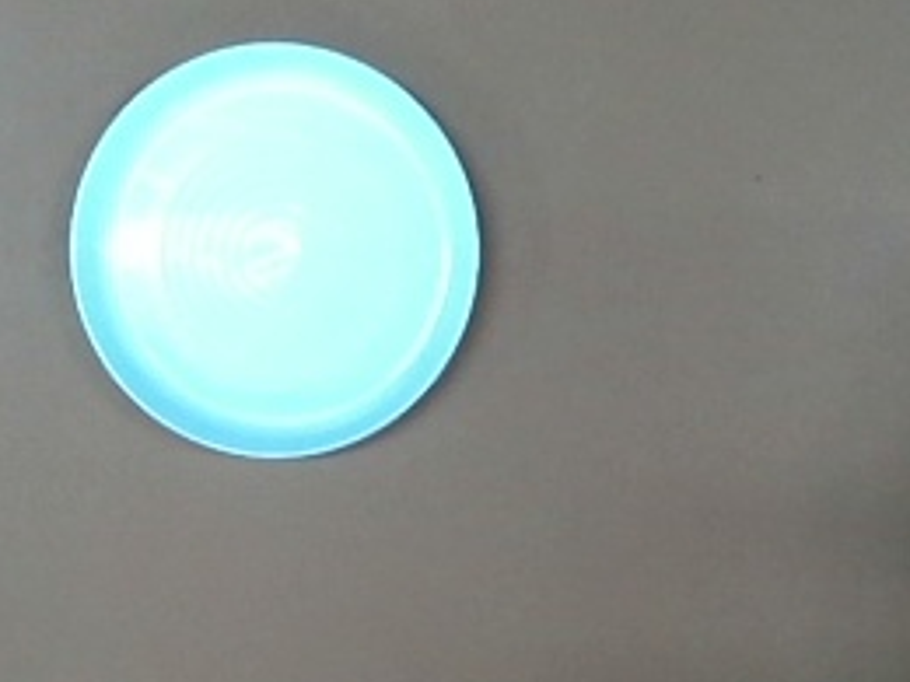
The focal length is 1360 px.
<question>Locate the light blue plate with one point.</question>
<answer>(278, 250)</answer>
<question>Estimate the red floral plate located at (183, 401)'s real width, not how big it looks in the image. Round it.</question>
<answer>I'd need a view that shows the red floral plate, and this one doesn't.</answer>
